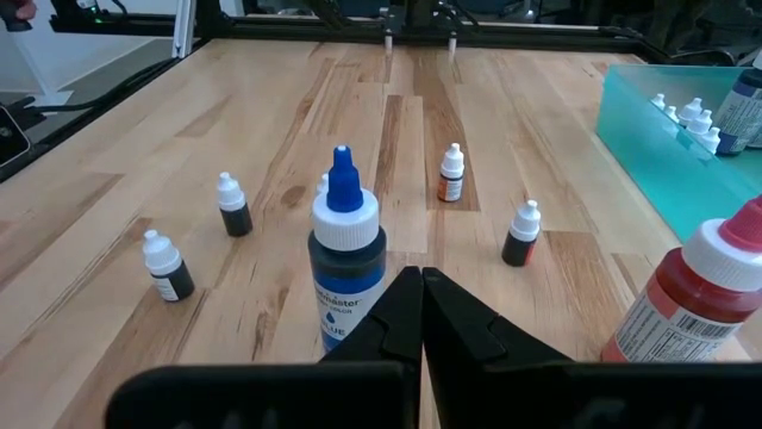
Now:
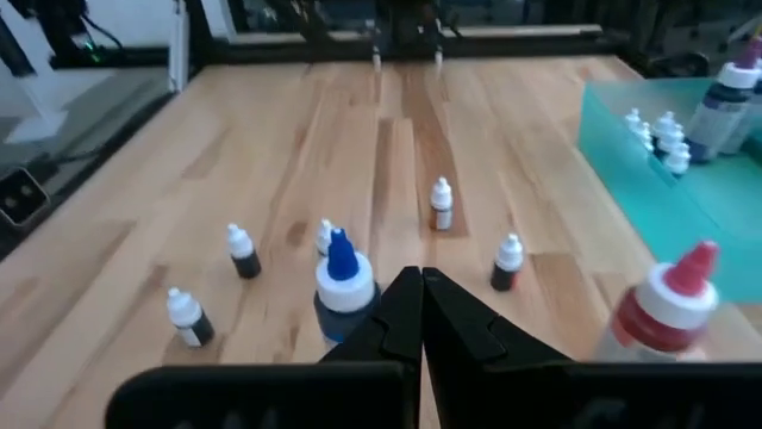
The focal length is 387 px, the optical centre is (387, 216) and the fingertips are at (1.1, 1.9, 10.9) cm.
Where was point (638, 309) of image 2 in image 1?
[685, 269]
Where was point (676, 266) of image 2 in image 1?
[735, 216]
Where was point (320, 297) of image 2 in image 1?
[316, 234]
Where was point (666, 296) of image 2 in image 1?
[722, 250]
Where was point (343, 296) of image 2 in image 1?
[343, 231]
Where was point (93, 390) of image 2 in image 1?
[50, 341]
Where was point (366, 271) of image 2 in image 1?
[371, 205]
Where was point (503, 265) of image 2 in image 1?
[519, 234]
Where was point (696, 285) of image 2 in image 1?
[758, 238]
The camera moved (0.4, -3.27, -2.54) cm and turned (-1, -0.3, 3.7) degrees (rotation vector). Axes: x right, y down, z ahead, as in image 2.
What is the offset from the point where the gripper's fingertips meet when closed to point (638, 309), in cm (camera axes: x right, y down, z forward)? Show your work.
Same point in image 1: (685, 269)
Lens distortion: small
Without the rotation = (685, 269) rotated by (1, 0.3, -3.7) degrees = (690, 243)
Shift in y = 243 − 309 = -66 px
Pixels from centre = 243 − 216 = 27 px
Depth = (focal length × move down − pixels from centre × move ahead) ÷ shift = (387 × (-3.27) − 27 × (-2.54)) ÷ (-66) = (-1265.49 − (-68.58)) ÷ (-66) = -1196.91 ÷ (-66) = 18.1 cm
Right of the camera = (x − centre x) × depth ÷ focal length = (638 − 387) × 18.1 ÷ 387 = 11.7 cm
Down from the camera = (y − centre y) × depth ÷ focal length = (309 − 216) × 18.1 ÷ 387 = 4.3 cm
Offset = (right, down, depth) − fingertips = (11.7, 4.3, 18.1) − (1.1, 1.9, 10.9) = (10.6, 2.4, 7.2) cm
Between the fingers? no
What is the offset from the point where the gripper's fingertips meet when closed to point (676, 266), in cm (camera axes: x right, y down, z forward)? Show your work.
Same point in image 1: (735, 216)
Lens distortion: small
Without the rotation = (735, 216) rotated by (1, 0.3, -3.7) degrees = (738, 187)
Shift in y = 187 − 266 = -79 px
Pixels from centre = 187 − 216 = -29 px
Depth = (focal length × move down − pixels from centre × move ahead) ÷ shift = (387 × (-3.27) − (-29) × (-2.54)) ÷ (-79) = (-1265.49 − 73.66) ÷ (-79) = -1339.15 ÷ (-79) = 17.0 cm
Right of the camera ≈ 12.9 cm
Down from the camera ≈ 2.2 cm
Offset = (right, down, depth) − fingertips = (12.9, 2.2, 17.0) − (1.1, 1.9, 10.9) = (11.8, 0.3, 6.1) cm
Between the fingers? no
